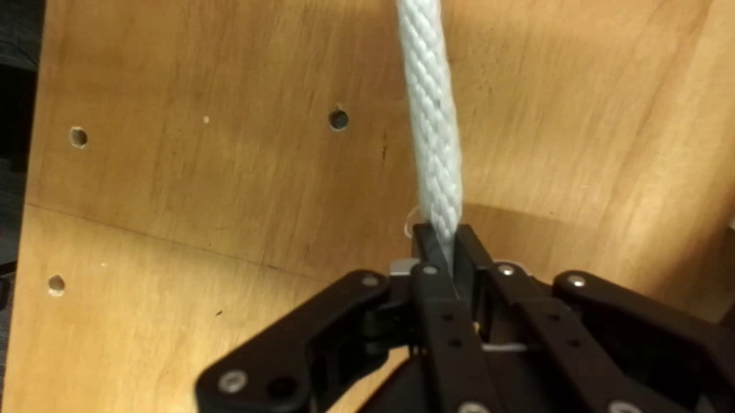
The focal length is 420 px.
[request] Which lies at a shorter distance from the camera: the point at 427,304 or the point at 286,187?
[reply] The point at 427,304 is closer to the camera.
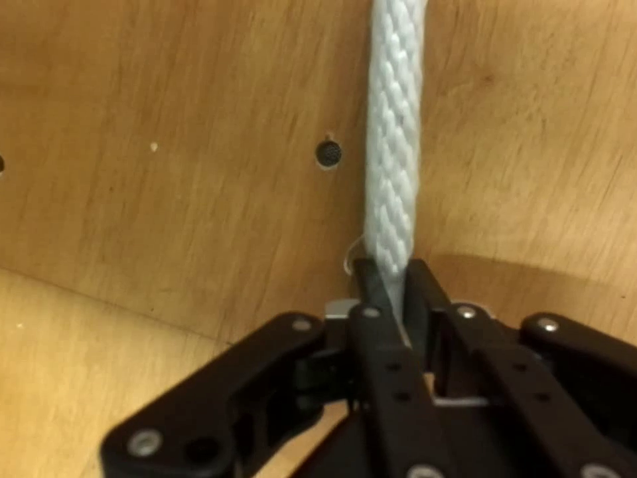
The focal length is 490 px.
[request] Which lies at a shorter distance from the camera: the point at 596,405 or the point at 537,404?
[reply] The point at 537,404 is closer to the camera.
